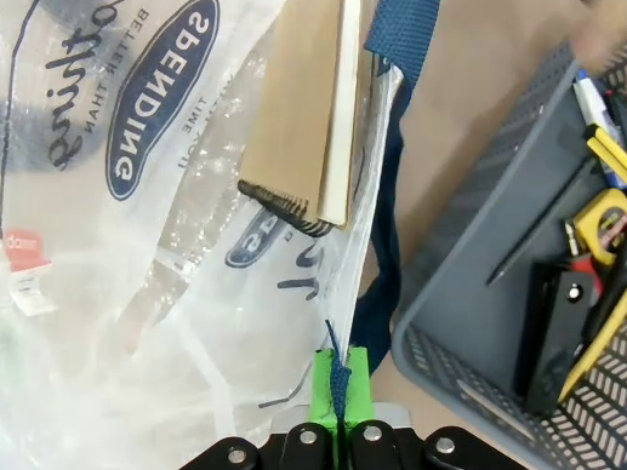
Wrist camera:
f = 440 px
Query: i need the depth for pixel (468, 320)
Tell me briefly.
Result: Around 33.6 cm.
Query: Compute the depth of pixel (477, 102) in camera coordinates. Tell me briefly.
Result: Close to 33.5 cm.
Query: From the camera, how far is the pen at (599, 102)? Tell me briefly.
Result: Its depth is about 31.2 cm.
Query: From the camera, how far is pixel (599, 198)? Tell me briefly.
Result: 31.4 cm or so.
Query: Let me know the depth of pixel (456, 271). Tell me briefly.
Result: 33.7 cm from the camera.
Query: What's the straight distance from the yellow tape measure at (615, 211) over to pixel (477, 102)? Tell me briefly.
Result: Straight line: 14.7 cm.
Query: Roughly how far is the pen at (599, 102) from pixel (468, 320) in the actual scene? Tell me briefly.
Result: Roughly 22.1 cm.
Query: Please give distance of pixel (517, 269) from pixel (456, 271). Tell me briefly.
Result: It's about 5.1 cm.
